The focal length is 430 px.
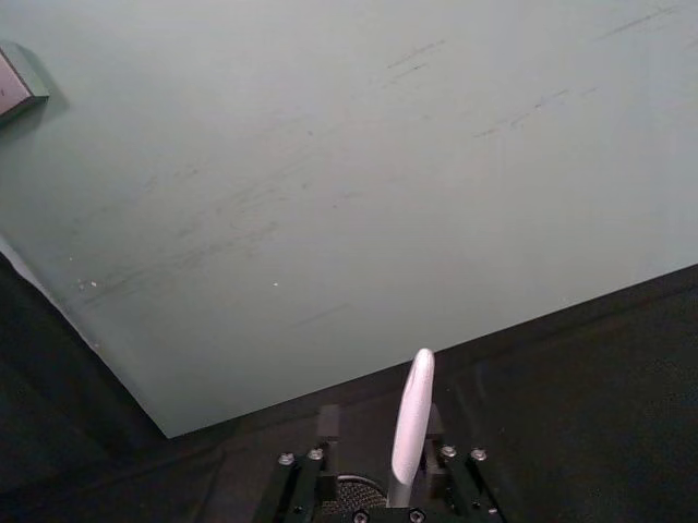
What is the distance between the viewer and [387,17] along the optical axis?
60.1 cm

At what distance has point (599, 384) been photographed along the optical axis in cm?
33.3

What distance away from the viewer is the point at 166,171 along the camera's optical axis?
711mm

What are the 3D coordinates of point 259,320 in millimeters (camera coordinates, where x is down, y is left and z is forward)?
(111, 168, 811)

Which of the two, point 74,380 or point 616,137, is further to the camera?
point 74,380

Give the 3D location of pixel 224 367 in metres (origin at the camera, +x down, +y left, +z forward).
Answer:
(0.212, 0.248, 0.859)

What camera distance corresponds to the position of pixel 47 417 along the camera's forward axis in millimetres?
795

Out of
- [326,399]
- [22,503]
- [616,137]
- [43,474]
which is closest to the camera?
[326,399]

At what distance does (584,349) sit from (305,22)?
21.69 inches

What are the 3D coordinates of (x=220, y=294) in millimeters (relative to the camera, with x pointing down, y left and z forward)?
(60, 235, 794)

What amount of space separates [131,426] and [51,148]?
1.795 feet

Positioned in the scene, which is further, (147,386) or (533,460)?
(147,386)

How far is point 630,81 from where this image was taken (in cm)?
61.2

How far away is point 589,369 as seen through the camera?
0.35 m

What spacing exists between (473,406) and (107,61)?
0.70m

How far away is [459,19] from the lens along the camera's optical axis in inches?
23.45

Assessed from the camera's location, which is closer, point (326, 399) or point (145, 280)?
point (326, 399)

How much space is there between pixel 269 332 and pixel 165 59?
49.2 cm

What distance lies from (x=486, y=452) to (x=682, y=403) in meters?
0.14

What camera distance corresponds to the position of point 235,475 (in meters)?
0.43

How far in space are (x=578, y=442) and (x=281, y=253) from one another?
1.806 ft

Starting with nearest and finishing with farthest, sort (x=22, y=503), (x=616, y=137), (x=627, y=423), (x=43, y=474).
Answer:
(x=627, y=423) → (x=22, y=503) → (x=616, y=137) → (x=43, y=474)

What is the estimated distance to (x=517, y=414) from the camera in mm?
344
